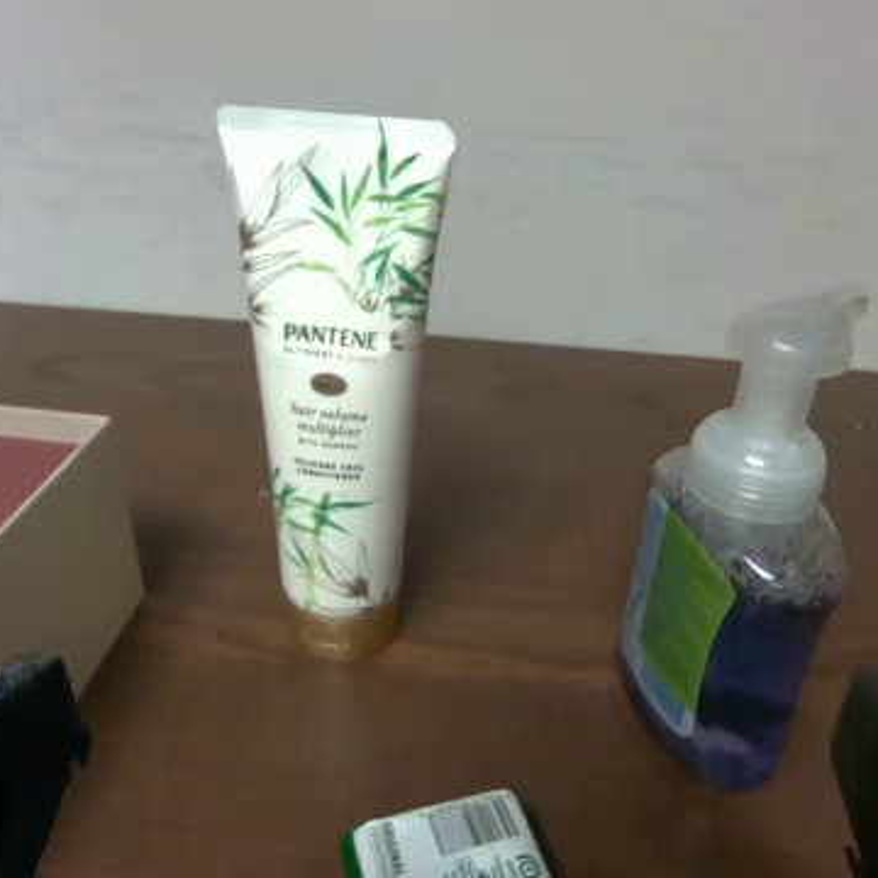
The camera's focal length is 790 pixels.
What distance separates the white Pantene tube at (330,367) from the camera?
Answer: Maybe 0.267 m.
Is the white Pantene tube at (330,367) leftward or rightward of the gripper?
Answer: For the white Pantene tube at (330,367), it's left.
